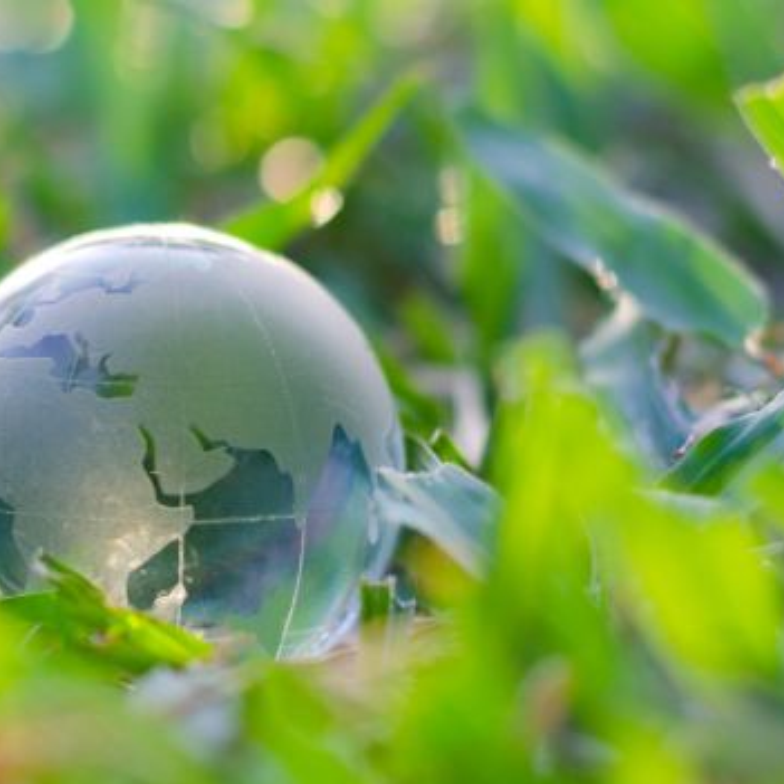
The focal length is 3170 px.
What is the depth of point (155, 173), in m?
0.508
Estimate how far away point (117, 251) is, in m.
0.314
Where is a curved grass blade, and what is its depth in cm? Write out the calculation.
Pixel: (619, 235)
Opposite edges: (461, 128), (758, 329)
Apparent span = √((758 - 461)² + (329 - 128)²) = 359 px
Physical span ≈ 4.3 cm
Depth = focal length · physical span / apparent span = 3170 · 4.3 / 359 = 38.0 cm
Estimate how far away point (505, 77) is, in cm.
46.7
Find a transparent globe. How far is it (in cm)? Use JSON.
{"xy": [170, 432], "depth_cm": 29.3}
